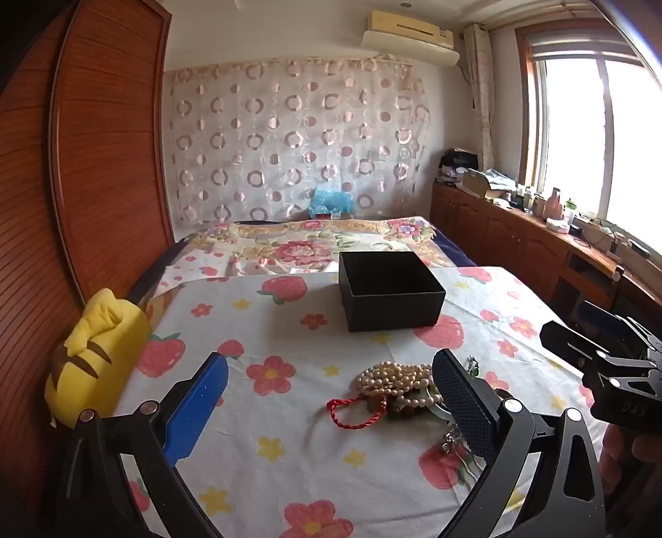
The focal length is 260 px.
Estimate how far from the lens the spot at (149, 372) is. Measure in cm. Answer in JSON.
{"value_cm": 24.1}

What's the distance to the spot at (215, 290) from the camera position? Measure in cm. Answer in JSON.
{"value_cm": 40.3}

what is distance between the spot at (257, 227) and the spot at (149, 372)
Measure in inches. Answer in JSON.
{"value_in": 50.9}

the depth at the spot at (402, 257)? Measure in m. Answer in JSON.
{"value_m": 0.409}

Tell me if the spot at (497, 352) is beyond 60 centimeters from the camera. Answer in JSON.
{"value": false}

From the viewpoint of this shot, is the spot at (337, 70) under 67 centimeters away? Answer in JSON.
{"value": false}

